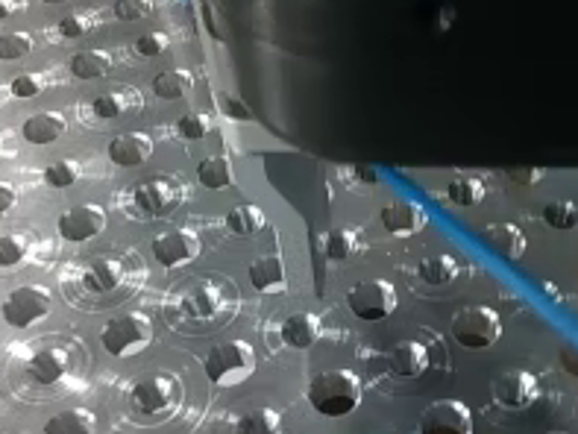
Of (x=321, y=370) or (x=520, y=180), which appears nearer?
(x=321, y=370)

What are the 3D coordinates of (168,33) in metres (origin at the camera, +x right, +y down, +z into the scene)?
(-0.028, -0.043, 0.216)

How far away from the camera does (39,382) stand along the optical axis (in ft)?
0.542

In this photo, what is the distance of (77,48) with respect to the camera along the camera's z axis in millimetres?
216

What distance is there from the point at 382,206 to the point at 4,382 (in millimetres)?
76

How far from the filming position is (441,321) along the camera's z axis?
0.162 metres

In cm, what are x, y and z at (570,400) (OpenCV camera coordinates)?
(4.9, 3.2, 15.0)

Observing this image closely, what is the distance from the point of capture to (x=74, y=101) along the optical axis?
206mm

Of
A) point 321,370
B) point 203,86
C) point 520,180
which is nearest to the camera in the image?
point 321,370

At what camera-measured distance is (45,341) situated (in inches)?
6.71

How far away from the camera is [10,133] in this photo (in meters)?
0.202

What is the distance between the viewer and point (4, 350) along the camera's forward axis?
17.0cm

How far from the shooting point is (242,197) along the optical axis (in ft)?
0.606

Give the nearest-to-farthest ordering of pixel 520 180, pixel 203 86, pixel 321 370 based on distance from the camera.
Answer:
pixel 321 370, pixel 520 180, pixel 203 86

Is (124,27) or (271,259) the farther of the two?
(124,27)

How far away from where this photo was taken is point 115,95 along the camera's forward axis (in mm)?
206

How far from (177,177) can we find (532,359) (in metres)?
0.082

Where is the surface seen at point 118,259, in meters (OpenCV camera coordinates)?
(-0.033, 0.008, 0.179)

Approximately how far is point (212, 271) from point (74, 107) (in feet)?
0.183

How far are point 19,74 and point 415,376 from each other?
0.116 m

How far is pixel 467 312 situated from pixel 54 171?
92 millimetres

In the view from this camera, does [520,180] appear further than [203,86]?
No

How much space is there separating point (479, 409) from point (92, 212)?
0.088 metres
